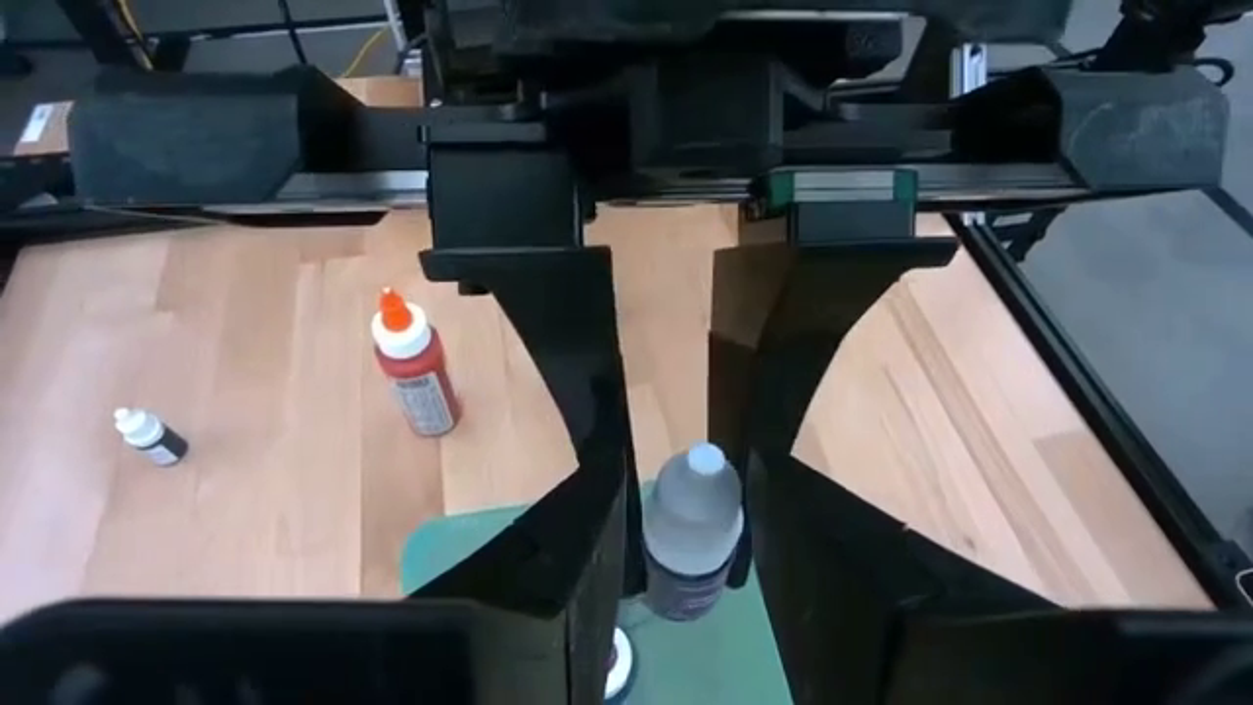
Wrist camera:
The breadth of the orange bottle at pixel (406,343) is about 3.3 cm.
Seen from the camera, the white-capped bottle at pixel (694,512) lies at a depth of 10.7 cm.
